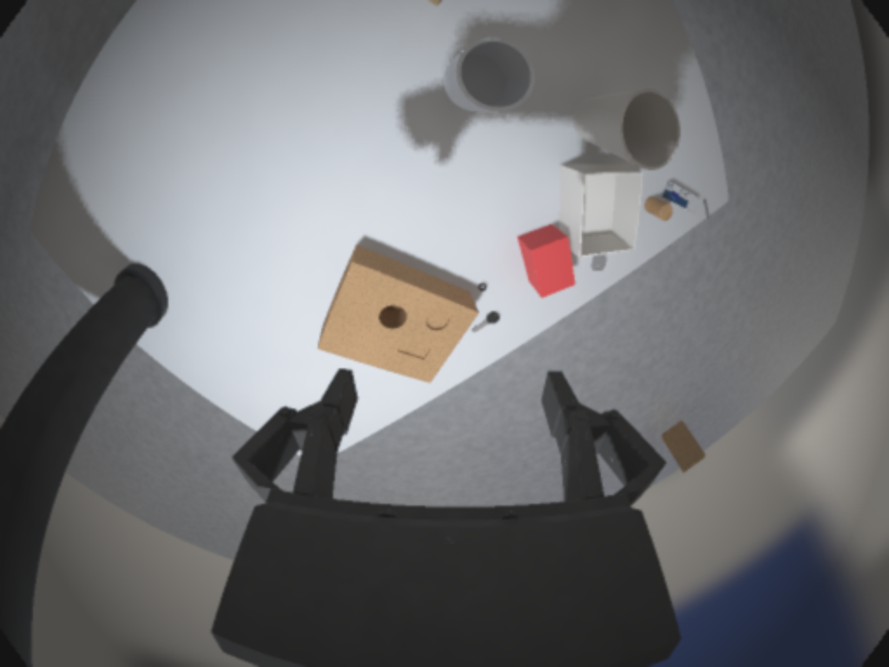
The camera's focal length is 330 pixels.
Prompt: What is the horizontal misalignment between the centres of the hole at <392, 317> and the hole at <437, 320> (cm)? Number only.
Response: 4.9

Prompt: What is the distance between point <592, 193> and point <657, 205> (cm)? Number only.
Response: 9.2

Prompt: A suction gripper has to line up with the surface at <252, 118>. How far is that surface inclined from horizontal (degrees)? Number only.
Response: 0

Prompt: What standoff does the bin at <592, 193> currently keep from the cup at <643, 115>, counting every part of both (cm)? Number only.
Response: 2.0

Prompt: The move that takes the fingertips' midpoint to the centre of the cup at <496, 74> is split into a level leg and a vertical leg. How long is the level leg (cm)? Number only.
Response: 16.5

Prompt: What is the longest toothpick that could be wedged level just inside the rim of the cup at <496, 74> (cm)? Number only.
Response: 5.8

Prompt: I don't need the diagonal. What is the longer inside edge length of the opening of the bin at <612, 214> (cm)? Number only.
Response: 9.0

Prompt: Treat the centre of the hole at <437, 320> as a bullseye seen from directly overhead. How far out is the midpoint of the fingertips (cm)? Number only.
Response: 9.8

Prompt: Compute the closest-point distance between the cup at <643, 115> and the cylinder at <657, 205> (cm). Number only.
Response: 10.2

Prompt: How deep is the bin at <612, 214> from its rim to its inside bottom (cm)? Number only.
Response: 4.9

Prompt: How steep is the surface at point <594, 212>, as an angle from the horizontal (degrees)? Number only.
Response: 0

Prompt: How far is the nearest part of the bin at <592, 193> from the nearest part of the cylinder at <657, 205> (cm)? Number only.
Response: 5.2

